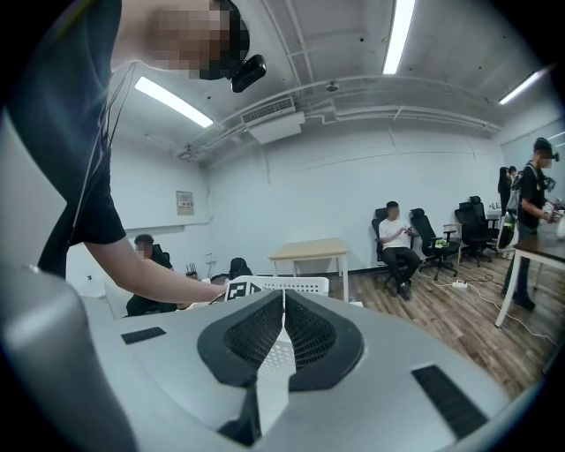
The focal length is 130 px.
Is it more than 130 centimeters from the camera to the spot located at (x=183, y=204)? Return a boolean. true
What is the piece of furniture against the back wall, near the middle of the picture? It is a table with a light wooden top and pale legs.
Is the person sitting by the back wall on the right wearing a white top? Yes, that person is wearing a white top.
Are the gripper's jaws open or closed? The jaws look closed, with their tips meeting.
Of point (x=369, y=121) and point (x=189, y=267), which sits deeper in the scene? point (x=189, y=267)
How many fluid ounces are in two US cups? Two US cups hold 16 US fluid ounces.
